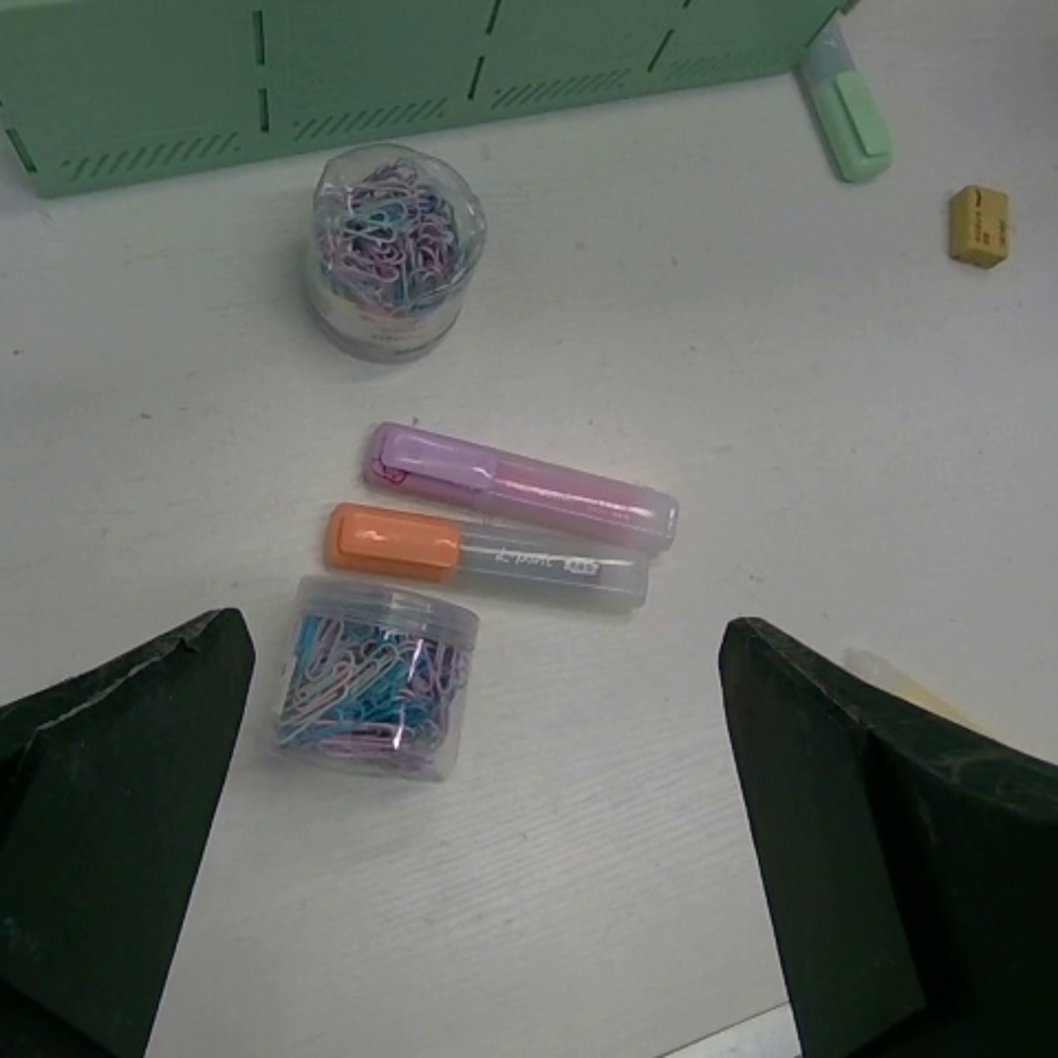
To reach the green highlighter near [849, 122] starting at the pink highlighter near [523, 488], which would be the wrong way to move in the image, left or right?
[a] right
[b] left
b
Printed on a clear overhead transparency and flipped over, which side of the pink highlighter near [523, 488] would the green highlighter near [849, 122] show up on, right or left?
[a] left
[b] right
a
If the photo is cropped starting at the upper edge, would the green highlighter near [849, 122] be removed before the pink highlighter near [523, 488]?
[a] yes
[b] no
a
